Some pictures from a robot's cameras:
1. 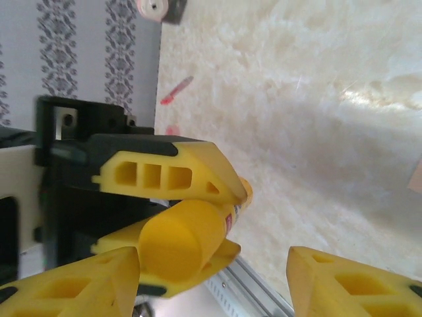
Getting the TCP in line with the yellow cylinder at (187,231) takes 0.9 cm left and 1.1 cm up.
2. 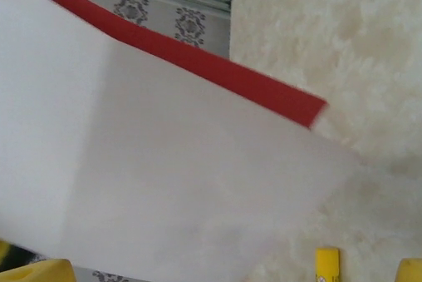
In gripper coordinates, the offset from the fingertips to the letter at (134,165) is 3.7 cm left, 1.6 cm up and 3.7 cm forward.
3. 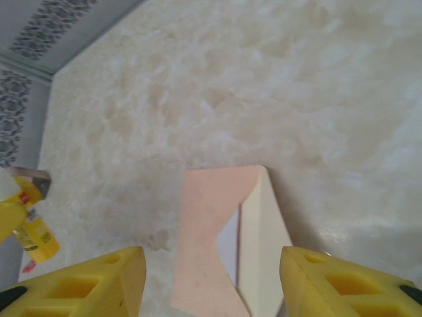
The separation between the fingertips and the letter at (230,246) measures 18.3 cm.
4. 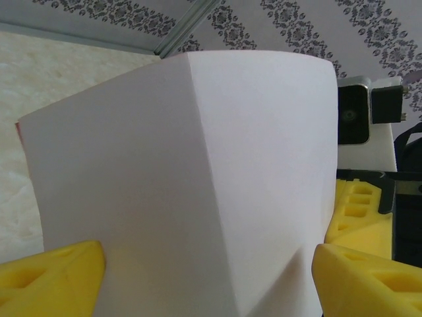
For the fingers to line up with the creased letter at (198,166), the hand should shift 0.3 cm left.
